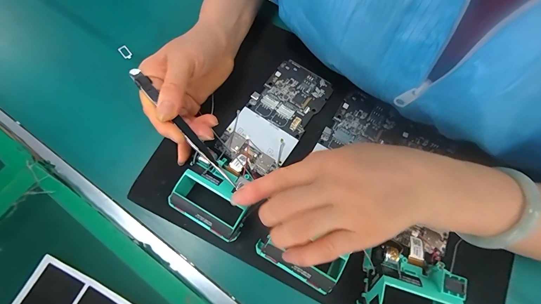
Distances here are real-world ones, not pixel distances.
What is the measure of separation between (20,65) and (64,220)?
494 mm

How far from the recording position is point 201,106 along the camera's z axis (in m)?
0.29

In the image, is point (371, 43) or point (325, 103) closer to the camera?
point (371, 43)

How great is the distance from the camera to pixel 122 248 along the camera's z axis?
245 millimetres

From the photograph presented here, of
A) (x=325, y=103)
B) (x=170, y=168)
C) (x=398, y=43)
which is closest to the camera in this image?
(x=398, y=43)

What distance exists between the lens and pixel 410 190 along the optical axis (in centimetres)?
18.7

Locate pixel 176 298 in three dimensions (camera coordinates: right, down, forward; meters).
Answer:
(-0.078, 0.121, 0.231)

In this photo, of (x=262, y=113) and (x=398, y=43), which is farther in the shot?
(x=262, y=113)

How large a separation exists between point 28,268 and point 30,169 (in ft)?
0.29

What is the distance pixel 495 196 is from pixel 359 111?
0.465 feet

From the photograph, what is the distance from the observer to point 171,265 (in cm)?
25.5

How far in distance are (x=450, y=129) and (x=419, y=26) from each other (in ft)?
0.30

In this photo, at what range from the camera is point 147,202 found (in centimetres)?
26.7

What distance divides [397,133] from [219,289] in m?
0.23

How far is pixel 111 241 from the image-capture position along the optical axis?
247 mm

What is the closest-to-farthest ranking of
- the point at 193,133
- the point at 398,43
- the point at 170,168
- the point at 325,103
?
the point at 398,43 < the point at 193,133 < the point at 170,168 < the point at 325,103

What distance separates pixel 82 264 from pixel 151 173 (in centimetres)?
9.4

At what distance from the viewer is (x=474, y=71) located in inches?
6.67

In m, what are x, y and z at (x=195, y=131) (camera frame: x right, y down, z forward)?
(-0.064, -0.018, 0.239)

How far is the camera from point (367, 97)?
0.997 feet

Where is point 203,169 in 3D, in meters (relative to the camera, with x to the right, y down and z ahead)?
(-0.059, 0.016, 0.247)

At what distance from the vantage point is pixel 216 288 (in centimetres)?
25.4
